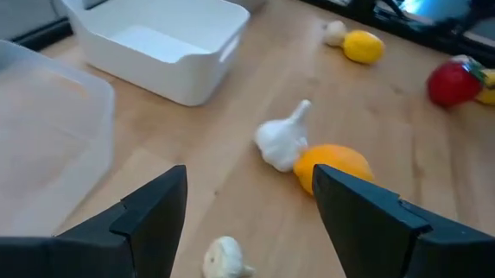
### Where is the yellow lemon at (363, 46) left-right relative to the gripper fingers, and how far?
22.0 centimeters to the right.

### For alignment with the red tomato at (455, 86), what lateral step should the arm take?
32.6 centimeters to the right.

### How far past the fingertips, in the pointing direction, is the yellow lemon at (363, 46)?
38.3 centimeters.

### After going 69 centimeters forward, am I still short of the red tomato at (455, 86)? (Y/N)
N.

